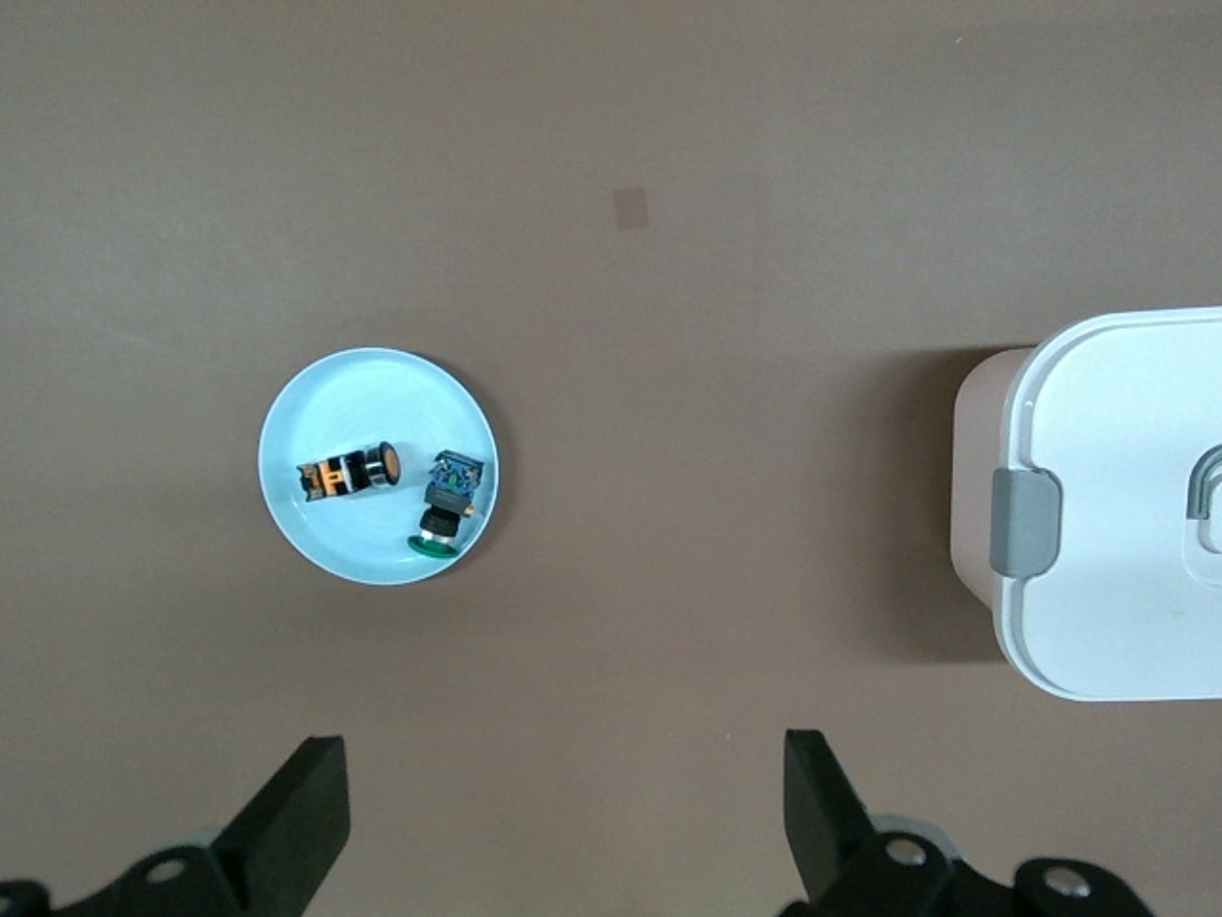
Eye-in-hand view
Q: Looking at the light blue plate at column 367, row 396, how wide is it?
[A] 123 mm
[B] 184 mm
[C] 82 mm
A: B
